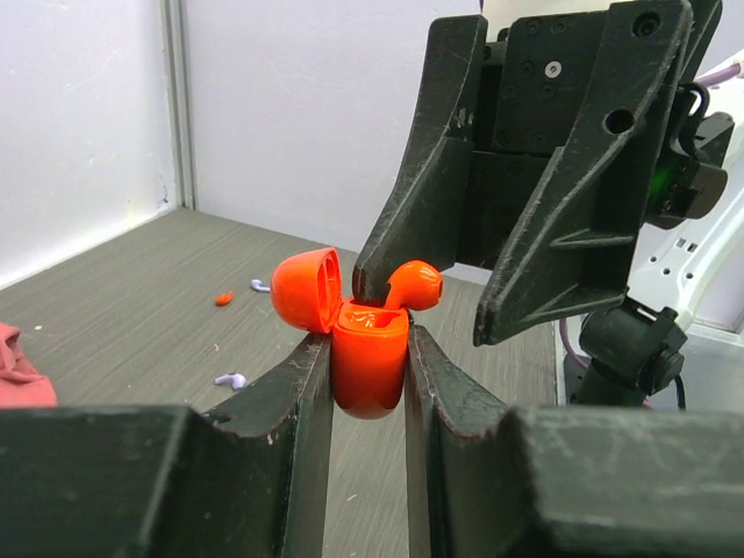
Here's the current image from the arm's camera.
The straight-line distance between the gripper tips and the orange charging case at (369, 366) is 32 mm.
